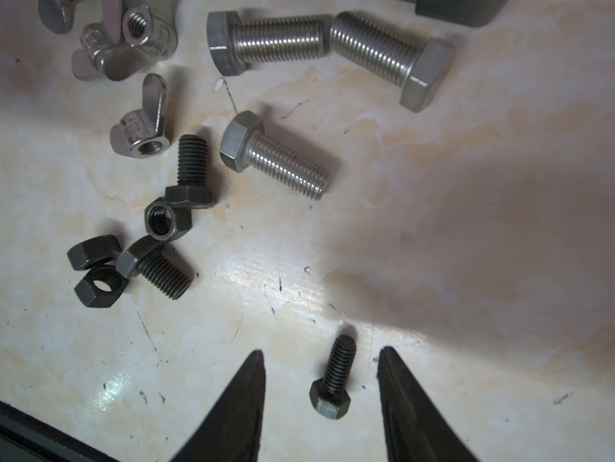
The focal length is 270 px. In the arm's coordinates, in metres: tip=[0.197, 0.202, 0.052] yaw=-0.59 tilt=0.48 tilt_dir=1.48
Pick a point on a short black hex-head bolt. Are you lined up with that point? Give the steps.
Short black hex-head bolt: at (332, 381)
Spot straight below the gripper: (346, 315)
Error right in the image: about -0.005 m
Error up in the image: about -0.026 m
Image right, in the arm's axes = (cos(yaw), sin(yaw)) = (cos(-0.59), sin(-0.59)) = (0.831, -0.556)
Image up, in the arm's axes = (-sin(yaw), cos(yaw)) = (0.556, 0.831)
Move = error right * image right + error up * image up = -0.005 * (0.831, -0.556) + (-0.026) * (0.556, 0.831) = (-0.019, -0.019) m
Goal = tip + move = (0.197, 0.202) + (-0.019, -0.019) = (0.178, 0.183) m
Distance to move = sqrt((-0.019)^2 + (-0.019)^2) = 0.027 m
Lined up (within 0.02 m)? 0.027 >= 0.02, so no
